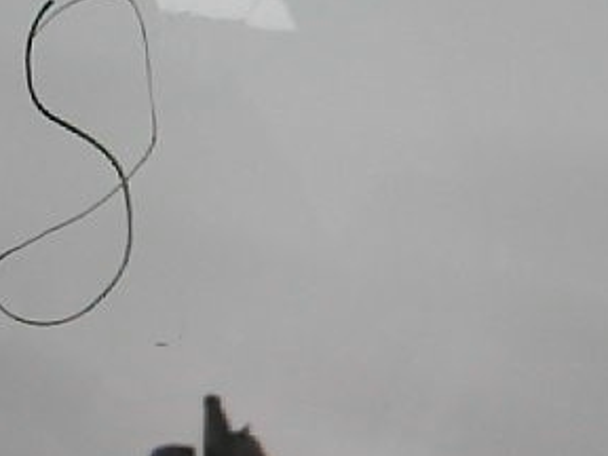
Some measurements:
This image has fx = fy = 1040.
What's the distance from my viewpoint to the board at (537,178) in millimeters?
360mm
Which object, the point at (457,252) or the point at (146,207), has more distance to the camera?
the point at (146,207)
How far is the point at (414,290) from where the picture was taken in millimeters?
382mm
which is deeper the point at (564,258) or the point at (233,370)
the point at (233,370)
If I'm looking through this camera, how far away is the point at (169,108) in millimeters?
427mm
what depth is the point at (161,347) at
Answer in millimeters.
436mm
